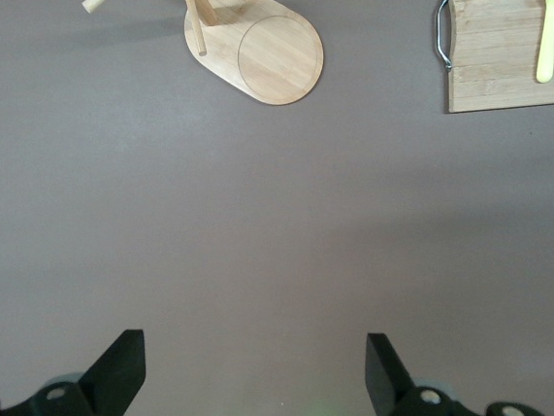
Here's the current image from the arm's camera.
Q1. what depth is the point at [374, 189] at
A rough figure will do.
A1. 24 in

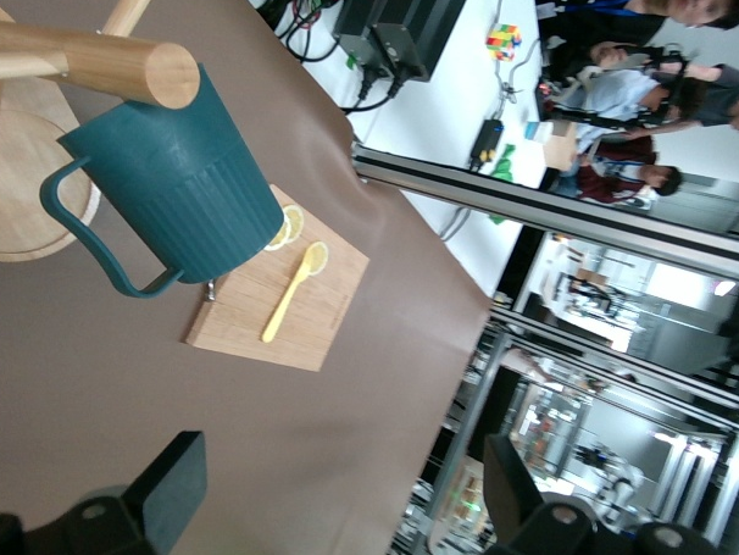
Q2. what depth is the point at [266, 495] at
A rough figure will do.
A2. 36 in

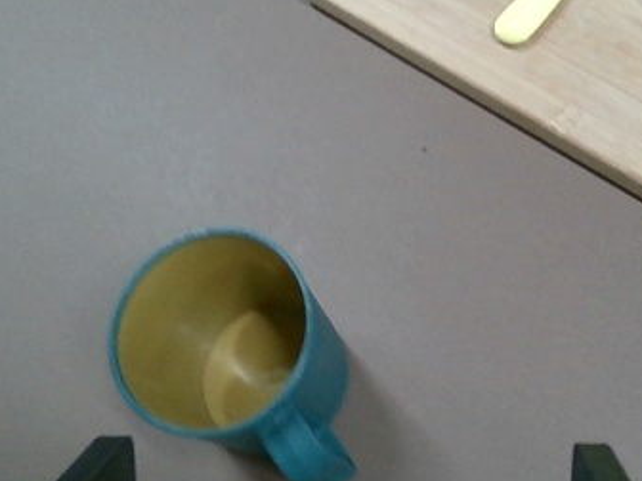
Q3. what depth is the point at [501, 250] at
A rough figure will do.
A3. 15 in

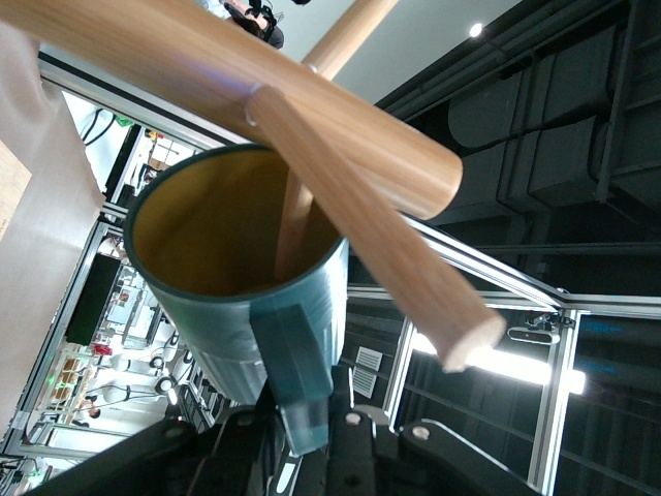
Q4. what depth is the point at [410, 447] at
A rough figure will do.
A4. 4 in

